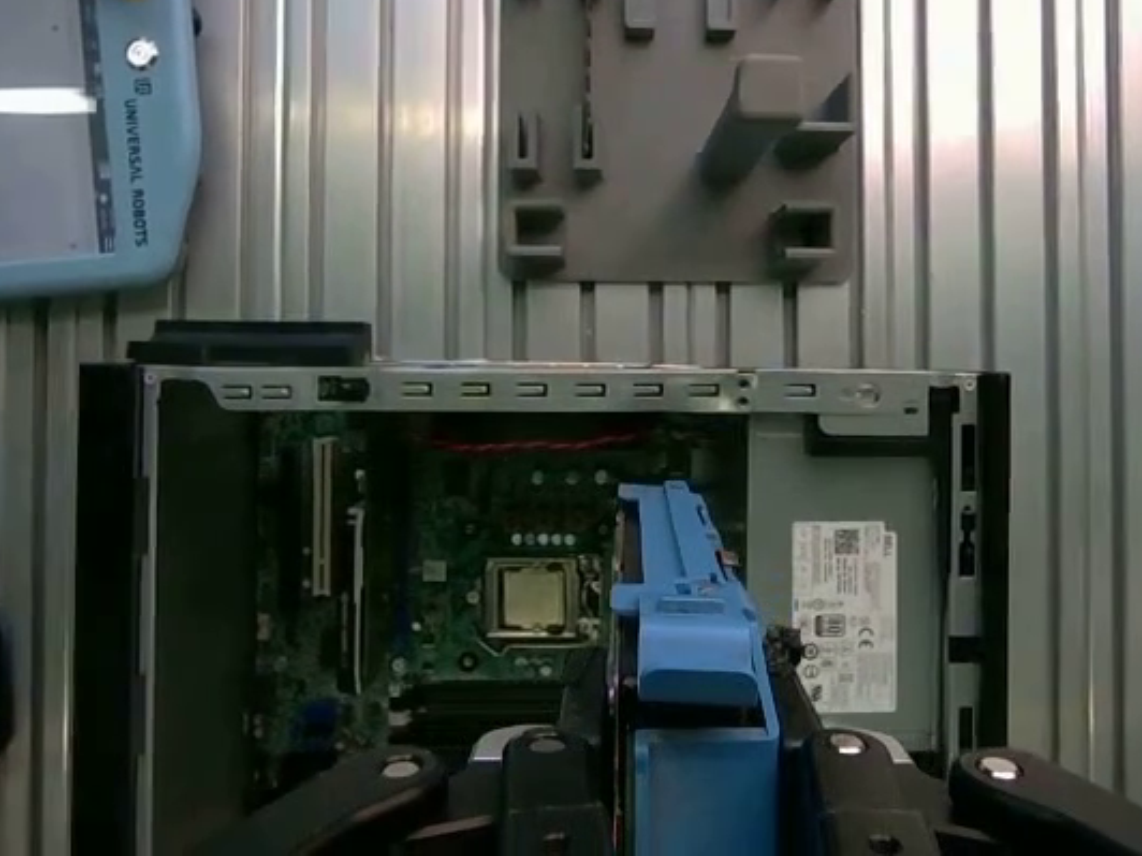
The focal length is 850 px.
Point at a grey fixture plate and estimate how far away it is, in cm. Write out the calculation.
Location: (672, 108)
Opposite edges: (499, 93), (859, 93)
Size in the image = 859 - 499 = 360 px
True size ~ 20.3 cm
Depth = focal length * true size / size in the image = 850 * 20.3 / 360 = 47.9 cm
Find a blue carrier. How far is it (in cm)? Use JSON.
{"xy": [683, 578], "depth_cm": 17.3}
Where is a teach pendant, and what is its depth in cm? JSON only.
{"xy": [50, 41], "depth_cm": 45.7}
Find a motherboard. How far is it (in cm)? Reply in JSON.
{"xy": [511, 578], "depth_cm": 47.3}
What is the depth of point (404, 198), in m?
0.49
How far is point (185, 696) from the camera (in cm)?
36.0
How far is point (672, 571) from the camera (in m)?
0.18
